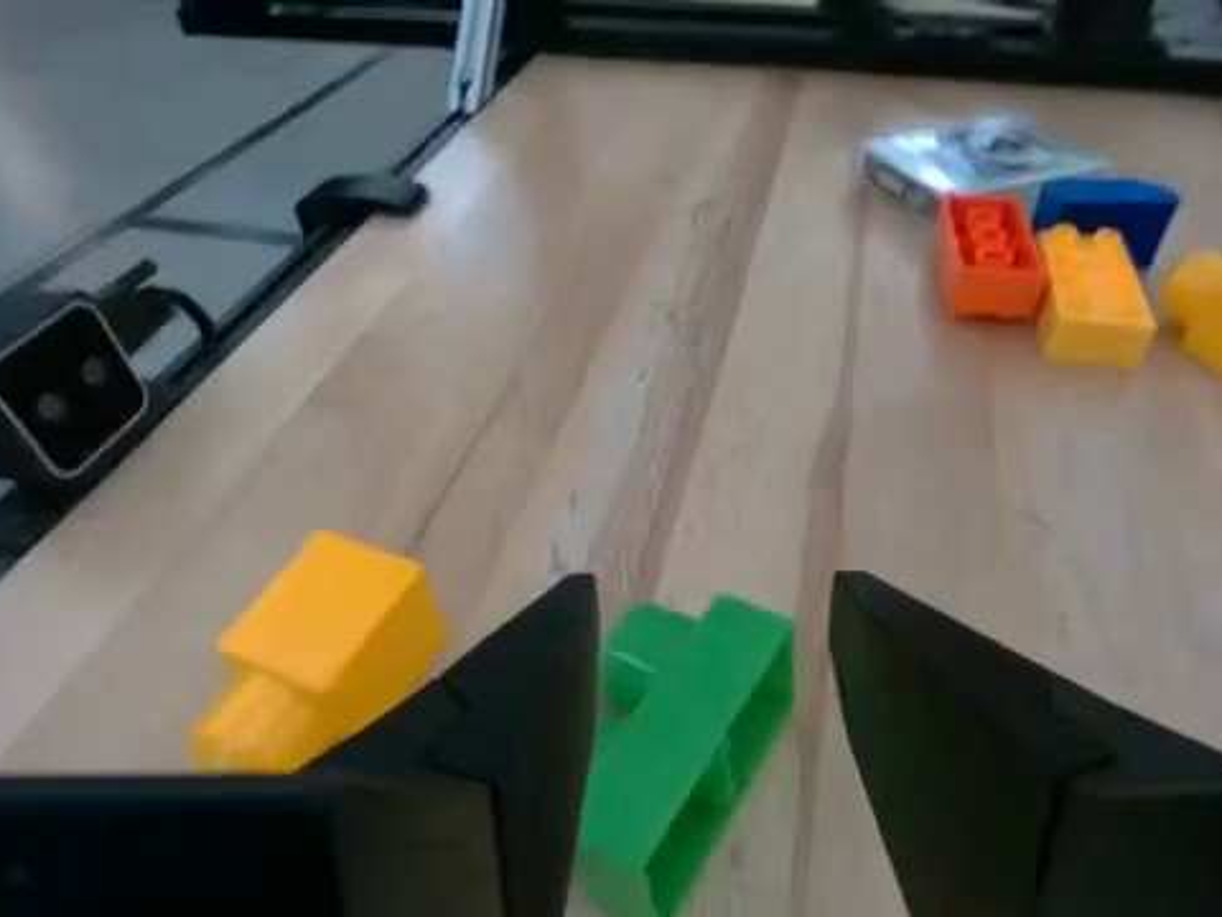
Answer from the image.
If the image were spun a whole turn in its own plane, would the green brick located at (x=693, y=673) lie to the right or left of the yellow brick located at (x=1095, y=329)?
Left
Listing the small blue brick located at (x=1129, y=205) and the green brick located at (x=693, y=673) by position from left to right, someone accidentally reversed the order. Which ended up last, the green brick located at (x=693, y=673) or the small blue brick located at (x=1129, y=205)?
The green brick
First claim: the yellow brick located at (x=1095, y=329) is nearer the camera than the green brick located at (x=693, y=673). Second claim: the green brick located at (x=693, y=673) is nearer the camera than the yellow brick located at (x=1095, y=329). Which is true, the first claim or the second claim?
The second claim
With y measured downward from the top of the image, whose center has the lower y number, the green brick located at (x=693, y=673) or the small blue brick located at (x=1129, y=205)?
The small blue brick
